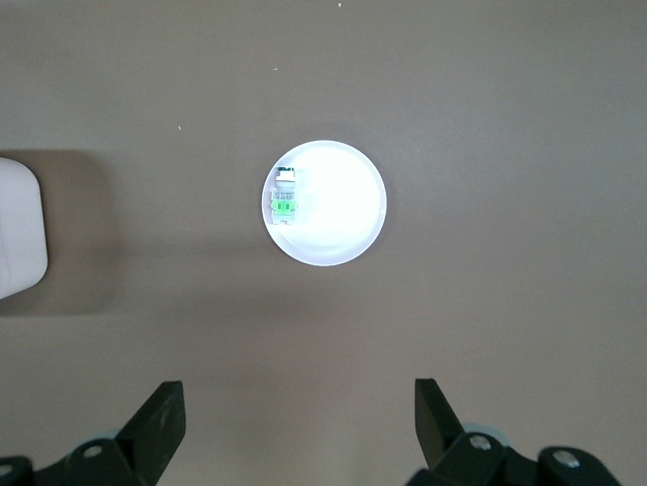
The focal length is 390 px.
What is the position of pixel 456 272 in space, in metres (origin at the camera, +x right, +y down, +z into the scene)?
(0.203, 0.044, 0.607)

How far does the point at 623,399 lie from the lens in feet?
2.07

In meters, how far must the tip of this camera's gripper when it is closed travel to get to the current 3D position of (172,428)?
0.05

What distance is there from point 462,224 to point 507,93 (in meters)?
0.20

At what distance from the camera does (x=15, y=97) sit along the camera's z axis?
0.58m

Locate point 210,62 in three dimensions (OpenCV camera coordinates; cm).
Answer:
(-16.8, -26.6, 56.9)

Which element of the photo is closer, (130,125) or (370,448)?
(130,125)

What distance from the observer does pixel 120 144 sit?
1.919 ft

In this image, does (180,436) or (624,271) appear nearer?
(180,436)

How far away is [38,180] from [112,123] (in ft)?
0.48

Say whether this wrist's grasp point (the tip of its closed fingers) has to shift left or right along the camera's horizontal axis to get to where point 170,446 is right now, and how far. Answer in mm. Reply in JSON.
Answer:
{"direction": "left", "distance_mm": 43}

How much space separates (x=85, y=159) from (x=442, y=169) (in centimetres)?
53.9

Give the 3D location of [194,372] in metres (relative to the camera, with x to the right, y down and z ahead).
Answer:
(-0.212, 0.206, 0.630)

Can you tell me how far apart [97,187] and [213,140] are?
0.19 metres

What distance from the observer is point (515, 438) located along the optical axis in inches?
25.24

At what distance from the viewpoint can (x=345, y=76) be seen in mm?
570

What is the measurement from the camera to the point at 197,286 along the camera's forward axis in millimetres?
612

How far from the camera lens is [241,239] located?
60.2 centimetres

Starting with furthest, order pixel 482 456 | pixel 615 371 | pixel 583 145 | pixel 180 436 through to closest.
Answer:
pixel 615 371, pixel 583 145, pixel 180 436, pixel 482 456

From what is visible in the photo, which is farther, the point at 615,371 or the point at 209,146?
the point at 615,371

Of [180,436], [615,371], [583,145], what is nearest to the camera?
[180,436]

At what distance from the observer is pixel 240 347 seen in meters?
0.62

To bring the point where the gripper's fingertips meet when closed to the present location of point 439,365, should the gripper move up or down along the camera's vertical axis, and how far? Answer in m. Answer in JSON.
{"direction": "down", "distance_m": 0.133}

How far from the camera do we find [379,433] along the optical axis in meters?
0.64

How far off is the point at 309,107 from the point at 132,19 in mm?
285

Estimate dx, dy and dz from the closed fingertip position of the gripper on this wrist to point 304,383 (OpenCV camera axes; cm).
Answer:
(-2.3, 16.4, 46.8)

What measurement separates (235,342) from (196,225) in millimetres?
195
